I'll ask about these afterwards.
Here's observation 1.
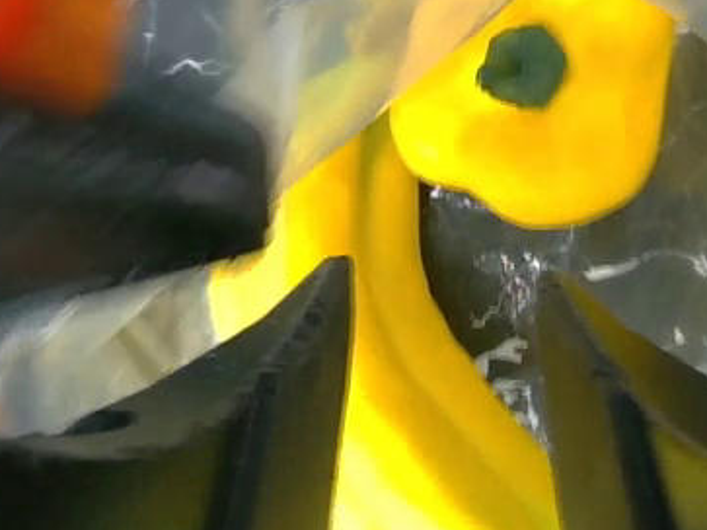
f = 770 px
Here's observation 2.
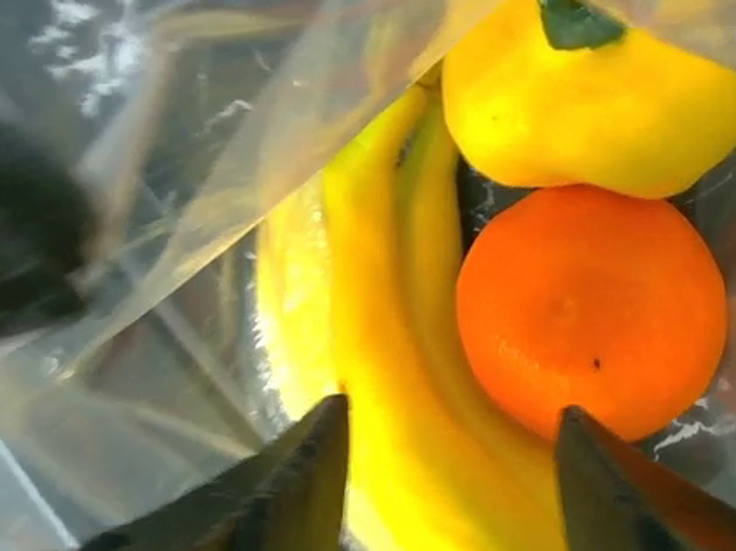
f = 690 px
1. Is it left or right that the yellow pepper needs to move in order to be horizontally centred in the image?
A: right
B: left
B
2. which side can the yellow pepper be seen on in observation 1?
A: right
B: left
A
